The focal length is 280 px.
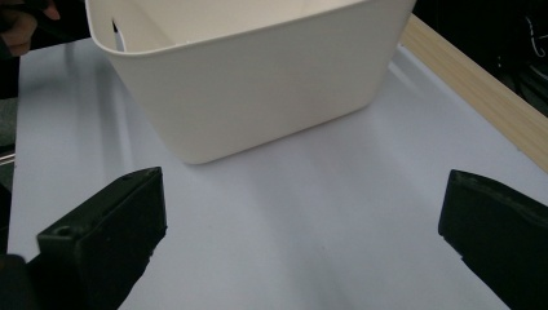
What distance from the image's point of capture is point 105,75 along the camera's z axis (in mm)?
377

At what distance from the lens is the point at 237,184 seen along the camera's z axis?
0.931 ft

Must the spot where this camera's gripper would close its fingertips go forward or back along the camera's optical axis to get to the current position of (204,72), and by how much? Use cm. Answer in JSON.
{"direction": "forward", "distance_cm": 8.1}

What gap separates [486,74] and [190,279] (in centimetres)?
46.6

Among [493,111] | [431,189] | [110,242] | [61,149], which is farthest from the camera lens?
[493,111]

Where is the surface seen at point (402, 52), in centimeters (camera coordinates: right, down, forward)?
(18.2, -14.5, 39.3)

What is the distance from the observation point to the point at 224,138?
0.265 m

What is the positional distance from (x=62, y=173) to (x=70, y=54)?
0.208 m

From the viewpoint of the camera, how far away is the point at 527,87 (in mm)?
1188

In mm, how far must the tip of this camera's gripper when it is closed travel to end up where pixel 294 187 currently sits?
171

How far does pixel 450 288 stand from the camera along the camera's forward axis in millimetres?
227

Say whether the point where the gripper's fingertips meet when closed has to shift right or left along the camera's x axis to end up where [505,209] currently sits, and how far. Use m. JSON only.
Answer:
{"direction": "right", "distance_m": 0.047}

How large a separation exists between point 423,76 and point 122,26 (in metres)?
0.356

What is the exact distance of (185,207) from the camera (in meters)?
0.271

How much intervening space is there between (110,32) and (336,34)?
0.176 m

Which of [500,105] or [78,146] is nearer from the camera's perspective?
[78,146]

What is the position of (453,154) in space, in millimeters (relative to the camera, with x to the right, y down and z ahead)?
(192, -1, 299)

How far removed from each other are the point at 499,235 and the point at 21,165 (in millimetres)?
399

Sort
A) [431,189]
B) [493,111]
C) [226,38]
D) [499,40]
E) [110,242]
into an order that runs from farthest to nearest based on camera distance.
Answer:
[499,40] → [493,111] → [431,189] → [226,38] → [110,242]

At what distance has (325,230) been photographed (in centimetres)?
25.5

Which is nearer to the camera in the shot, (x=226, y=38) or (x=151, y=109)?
(x=226, y=38)

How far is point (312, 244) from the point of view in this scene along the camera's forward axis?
0.816ft

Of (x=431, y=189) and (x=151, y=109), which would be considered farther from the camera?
(x=431, y=189)

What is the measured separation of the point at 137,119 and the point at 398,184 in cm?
30.1

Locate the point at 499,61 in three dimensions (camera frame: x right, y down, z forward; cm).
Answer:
(101.4, -42.0, 125.1)

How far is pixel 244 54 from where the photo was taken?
193 mm

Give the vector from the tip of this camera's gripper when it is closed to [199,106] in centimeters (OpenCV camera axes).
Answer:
(-6.6, -4.4, 10.7)
